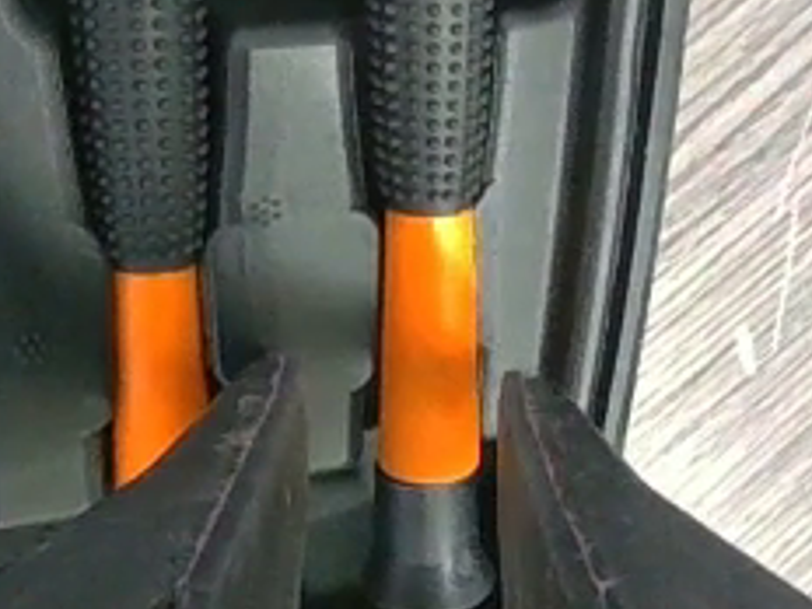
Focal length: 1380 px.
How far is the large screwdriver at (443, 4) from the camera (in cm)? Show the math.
Physical size ≈ 1.3 cm
Edge pixels: (366, 4), (492, 5)
Apparent size = √((492 − 366)² + (5 − 4)²) = 126 px
Depth = focal length × physical size ÷ apparent size = 1380 × 1.3 ÷ 126 = 14.2 cm
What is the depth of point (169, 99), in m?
0.133
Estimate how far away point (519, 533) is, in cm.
12.2
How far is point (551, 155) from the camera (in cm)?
15.4
